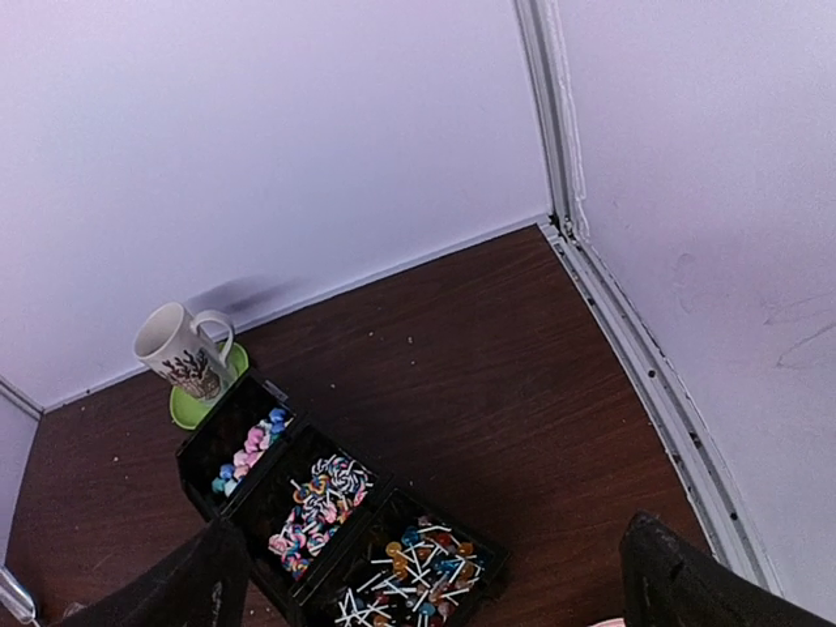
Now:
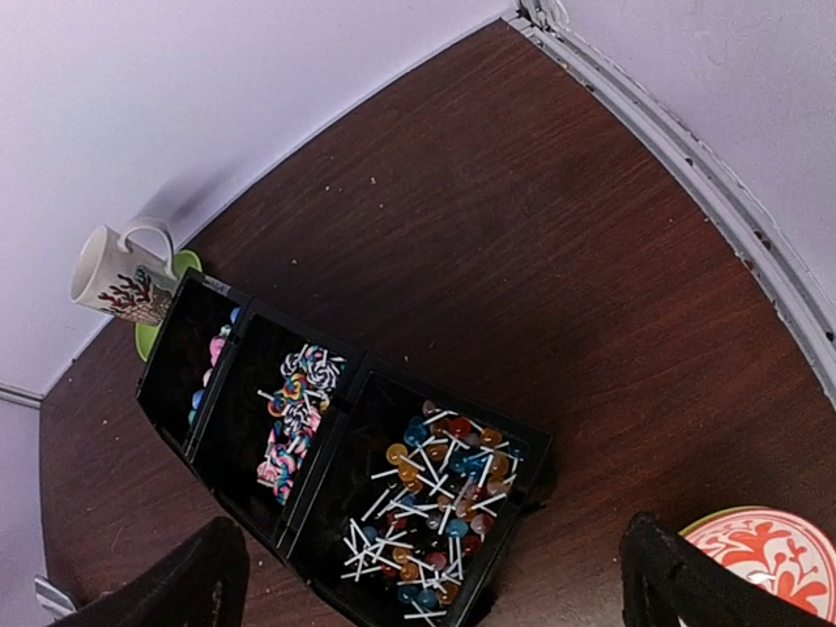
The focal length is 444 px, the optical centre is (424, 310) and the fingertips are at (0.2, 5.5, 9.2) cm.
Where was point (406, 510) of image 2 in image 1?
[393, 589]
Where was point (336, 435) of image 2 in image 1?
[360, 526]
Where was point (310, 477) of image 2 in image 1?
[332, 552]
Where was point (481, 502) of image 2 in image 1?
[449, 592]
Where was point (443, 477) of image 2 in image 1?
[425, 571]
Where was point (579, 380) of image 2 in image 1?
[534, 522]
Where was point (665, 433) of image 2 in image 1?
[588, 567]
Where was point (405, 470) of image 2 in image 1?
[398, 561]
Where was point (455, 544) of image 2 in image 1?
[423, 620]
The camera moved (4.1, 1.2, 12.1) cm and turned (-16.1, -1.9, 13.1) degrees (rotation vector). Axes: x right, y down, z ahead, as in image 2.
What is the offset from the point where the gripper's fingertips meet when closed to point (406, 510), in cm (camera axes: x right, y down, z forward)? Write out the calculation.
Match in image 1: (393, 589)
Lens distortion: too large to triangulate
Depth: about 27.7 cm
Right of the camera: about -1.2 cm
Down from the camera: about 13.4 cm
From the fingertips = (right, down, depth) - fingertips = (-1.2, 13.4, 27.7) - (0.2, 5.5, 9.2) = (-1.4, 7.9, 18.5) cm
Is that point where the fingertips would close? no
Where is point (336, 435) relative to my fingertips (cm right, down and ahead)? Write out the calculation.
Match in image 1: (360, 526)
Lens distortion: noticeable, but triangulation still works here
With the camera's turn undone = (360, 526) rotated by (16.1, 1.9, -13.1) degrees = (412, 394)
Disparity in x = 412 - 336 = 76 px
Pixels from centre = 412 - 424 = -12 px
Depth = (focal length * move right - pixels from centre * move ahead) / disparity = (444 * 4.1 - (-12) * 12.1) / 76 = (1820.4 - (-145.2)) / 76 = 1965.6 / 76 = 25.9 cm
Right of the camera: about -5.4 cm
Down from the camera: about 7.5 cm
From the fingertips = (right, down, depth) - fingertips = (-5.4, 7.5, 25.9) - (0.2, 5.5, 9.2) = (-5.6, 2.0, 16.7) cm
Is that point where the fingertips would close? no
